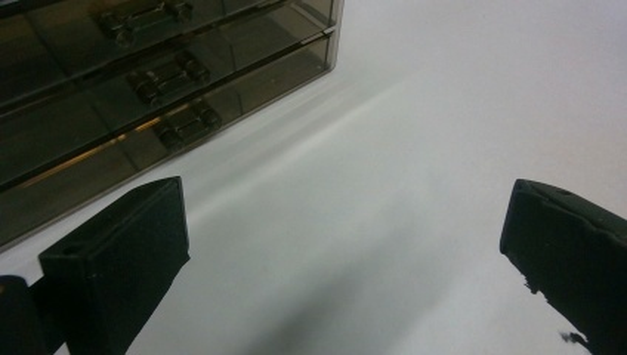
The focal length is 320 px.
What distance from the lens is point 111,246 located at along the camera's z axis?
0.062 meters

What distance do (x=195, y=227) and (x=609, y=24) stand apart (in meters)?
0.401

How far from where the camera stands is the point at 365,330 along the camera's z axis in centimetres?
15.2

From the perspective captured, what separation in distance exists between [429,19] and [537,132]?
136mm

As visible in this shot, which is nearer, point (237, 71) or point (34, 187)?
point (34, 187)

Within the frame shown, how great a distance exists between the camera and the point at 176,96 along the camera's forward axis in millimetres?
164

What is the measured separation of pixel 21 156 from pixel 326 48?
17.7 centimetres

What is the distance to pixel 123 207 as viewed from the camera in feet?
0.238

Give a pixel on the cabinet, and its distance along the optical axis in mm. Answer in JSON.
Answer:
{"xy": [139, 89], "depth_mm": 149}

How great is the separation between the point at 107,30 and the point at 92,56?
0.015 m

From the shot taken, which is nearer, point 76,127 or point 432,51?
point 76,127

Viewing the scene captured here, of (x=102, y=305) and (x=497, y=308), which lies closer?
(x=102, y=305)

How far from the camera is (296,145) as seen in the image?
0.204m

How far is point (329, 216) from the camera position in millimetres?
180

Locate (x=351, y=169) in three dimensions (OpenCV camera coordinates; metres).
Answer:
(0.023, -0.005, 0.198)

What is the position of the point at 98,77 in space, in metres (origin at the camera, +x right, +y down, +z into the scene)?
(-0.091, -0.042, 0.134)

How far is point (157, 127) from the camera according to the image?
170 mm

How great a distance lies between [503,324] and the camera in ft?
0.518
